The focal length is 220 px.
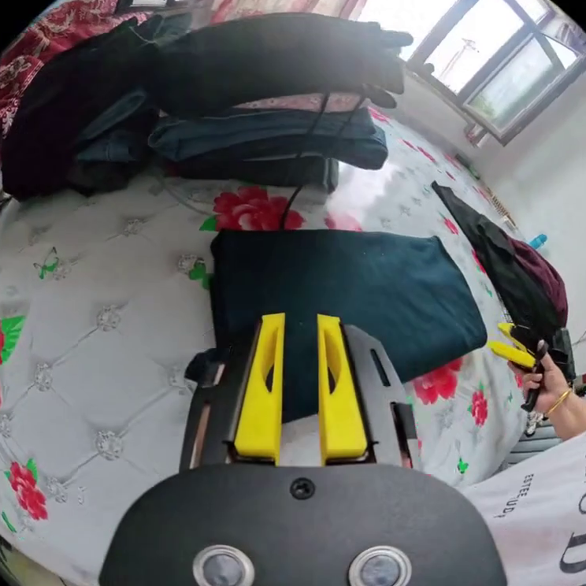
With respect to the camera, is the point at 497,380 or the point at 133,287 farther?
the point at 497,380

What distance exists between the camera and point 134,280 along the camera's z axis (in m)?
0.223

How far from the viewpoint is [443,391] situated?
281 millimetres

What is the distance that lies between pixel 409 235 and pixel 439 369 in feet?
0.923

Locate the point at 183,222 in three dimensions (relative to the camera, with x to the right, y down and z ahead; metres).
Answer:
(-0.148, -0.098, 0.278)

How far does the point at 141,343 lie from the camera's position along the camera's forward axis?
197mm

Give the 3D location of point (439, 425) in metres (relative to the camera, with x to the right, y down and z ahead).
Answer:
(0.224, 0.198, 0.252)

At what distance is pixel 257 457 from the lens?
5.6 cm

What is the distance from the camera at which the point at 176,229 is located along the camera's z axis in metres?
0.270

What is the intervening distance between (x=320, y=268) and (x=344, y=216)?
0.147 metres

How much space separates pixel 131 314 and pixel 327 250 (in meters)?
0.260

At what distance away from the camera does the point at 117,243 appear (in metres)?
0.235

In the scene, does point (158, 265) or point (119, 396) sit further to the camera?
point (158, 265)

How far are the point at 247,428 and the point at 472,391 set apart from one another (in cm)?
44.1

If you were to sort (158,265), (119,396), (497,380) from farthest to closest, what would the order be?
(497,380)
(158,265)
(119,396)

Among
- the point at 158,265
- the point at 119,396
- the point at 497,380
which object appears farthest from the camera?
the point at 497,380

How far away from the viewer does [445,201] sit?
24.66 inches

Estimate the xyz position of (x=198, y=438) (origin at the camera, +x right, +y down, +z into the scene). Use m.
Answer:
(-0.032, 0.046, 0.059)

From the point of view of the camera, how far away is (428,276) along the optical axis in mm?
356

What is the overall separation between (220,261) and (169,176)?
19.9 centimetres

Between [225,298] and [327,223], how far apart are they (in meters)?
0.216

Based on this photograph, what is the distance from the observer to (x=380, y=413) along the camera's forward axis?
0.213 ft

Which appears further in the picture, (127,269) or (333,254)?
(333,254)
